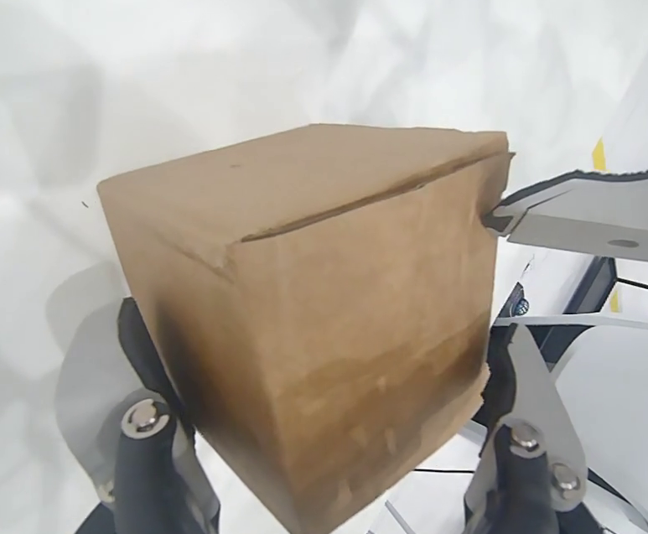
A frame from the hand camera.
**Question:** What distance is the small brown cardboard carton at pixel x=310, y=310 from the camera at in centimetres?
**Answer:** 7.0 cm

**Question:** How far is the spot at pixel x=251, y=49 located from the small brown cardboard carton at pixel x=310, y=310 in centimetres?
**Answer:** 10.2 cm

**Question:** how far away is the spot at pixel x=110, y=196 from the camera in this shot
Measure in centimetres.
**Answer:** 10.5 cm

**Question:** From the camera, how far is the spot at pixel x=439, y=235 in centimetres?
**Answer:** 8.5 cm

